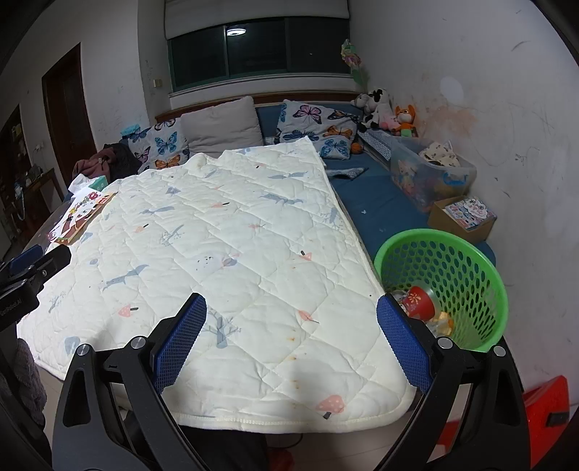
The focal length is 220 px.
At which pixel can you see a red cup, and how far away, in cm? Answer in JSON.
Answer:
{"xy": [418, 303], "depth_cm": 34.4}

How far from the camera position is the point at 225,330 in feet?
0.74

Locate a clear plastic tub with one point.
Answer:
(430, 174)

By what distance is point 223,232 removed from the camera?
36.6 cm

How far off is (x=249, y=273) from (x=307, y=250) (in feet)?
0.29

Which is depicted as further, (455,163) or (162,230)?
(455,163)

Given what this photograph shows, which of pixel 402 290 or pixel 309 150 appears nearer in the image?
pixel 402 290

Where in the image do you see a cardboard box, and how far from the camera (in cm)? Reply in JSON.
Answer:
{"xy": [461, 221], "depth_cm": 71.7}

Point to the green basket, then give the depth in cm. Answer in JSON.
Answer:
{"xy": [459, 275], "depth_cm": 37.2}

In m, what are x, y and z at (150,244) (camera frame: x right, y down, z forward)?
(-0.260, 0.019, 0.352)

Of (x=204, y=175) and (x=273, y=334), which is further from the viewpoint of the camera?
(x=204, y=175)

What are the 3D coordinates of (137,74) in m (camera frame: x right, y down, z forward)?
(-1.398, -1.450, 1.255)

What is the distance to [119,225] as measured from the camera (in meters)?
0.42

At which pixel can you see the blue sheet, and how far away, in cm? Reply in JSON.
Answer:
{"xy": [376, 207], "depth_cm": 95.3}

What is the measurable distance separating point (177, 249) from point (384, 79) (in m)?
1.92

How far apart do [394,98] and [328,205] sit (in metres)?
1.53

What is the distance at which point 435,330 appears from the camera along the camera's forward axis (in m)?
0.37

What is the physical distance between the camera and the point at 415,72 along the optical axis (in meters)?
0.99

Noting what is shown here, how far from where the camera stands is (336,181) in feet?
3.79

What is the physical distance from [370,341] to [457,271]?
32.0 cm

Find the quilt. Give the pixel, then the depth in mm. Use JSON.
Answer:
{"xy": [224, 246], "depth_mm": 337}

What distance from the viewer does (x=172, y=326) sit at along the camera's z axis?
77 mm

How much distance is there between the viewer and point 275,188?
474 mm
